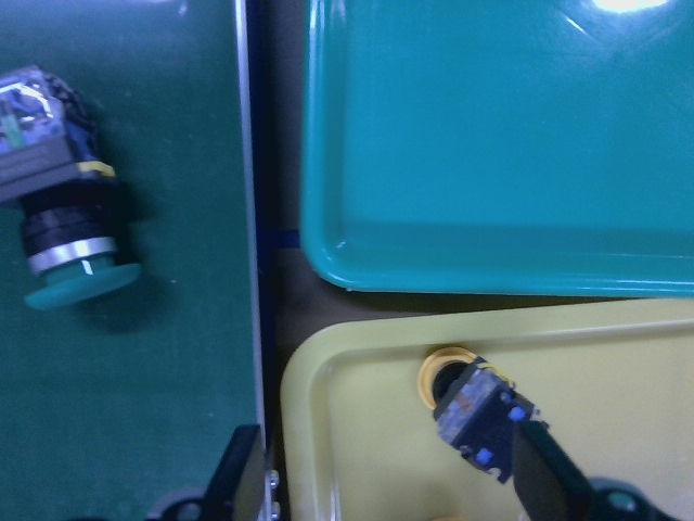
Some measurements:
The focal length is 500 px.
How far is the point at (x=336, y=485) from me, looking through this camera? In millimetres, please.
about 281 mm
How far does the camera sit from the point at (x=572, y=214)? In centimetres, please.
about 27.8 cm
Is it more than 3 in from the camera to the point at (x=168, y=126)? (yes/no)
yes
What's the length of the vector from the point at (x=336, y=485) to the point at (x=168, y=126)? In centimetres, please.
about 20.7 cm
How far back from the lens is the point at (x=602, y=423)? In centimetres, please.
about 29.1 cm
